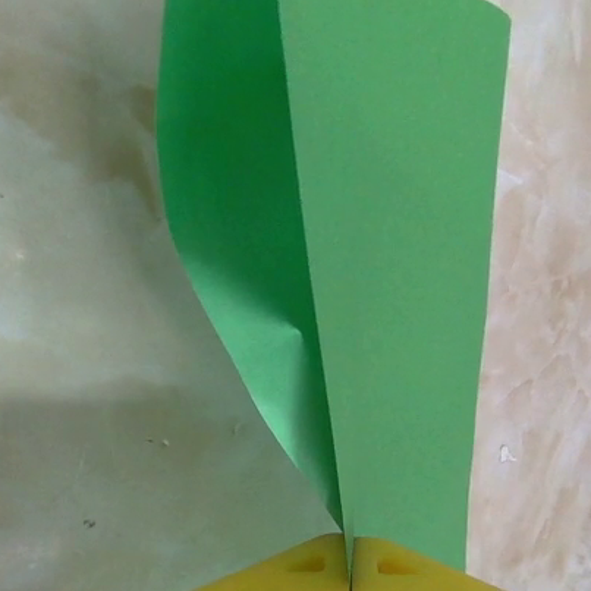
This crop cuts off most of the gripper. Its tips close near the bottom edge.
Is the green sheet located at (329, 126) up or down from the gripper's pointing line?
It's up.
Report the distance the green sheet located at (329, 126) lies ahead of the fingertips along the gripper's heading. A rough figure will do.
4 centimetres from the fingertips.
